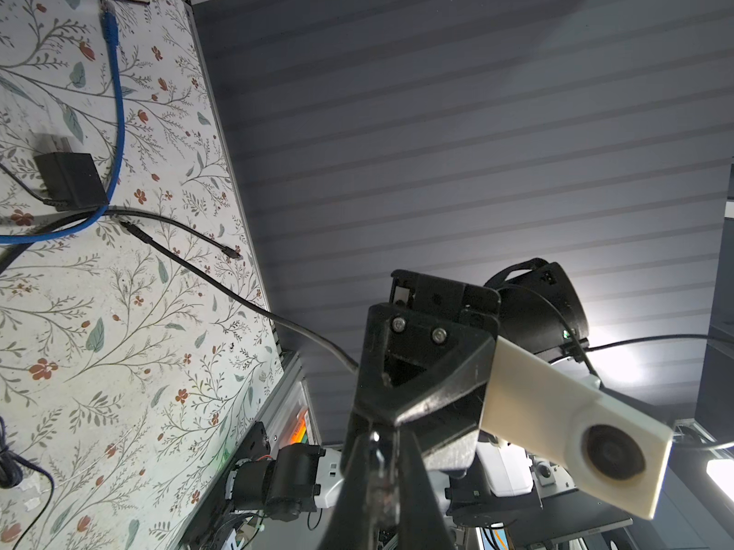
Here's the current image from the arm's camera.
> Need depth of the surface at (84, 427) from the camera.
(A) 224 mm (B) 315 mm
(B)
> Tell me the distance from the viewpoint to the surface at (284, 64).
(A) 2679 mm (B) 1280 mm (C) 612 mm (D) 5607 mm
(C)
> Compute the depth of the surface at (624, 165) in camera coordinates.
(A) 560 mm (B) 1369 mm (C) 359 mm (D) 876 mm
(A)
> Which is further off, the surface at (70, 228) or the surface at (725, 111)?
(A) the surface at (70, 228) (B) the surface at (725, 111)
(B)
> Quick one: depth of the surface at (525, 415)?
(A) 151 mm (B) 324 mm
(A)
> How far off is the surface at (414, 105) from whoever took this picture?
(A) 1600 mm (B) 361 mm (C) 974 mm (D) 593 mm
(D)
